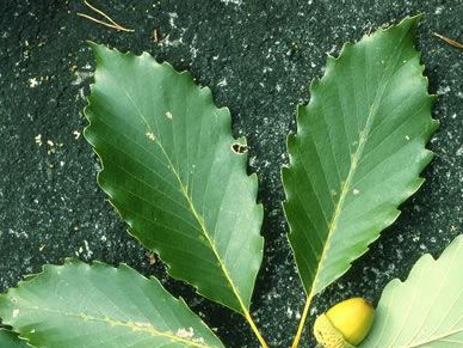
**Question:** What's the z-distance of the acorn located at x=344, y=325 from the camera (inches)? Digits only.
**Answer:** 20.9

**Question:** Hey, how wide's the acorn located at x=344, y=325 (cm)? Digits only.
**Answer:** 2.0

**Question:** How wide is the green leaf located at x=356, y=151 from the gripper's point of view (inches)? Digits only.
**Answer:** 2.4

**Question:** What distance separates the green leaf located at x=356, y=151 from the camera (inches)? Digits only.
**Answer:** 21.2

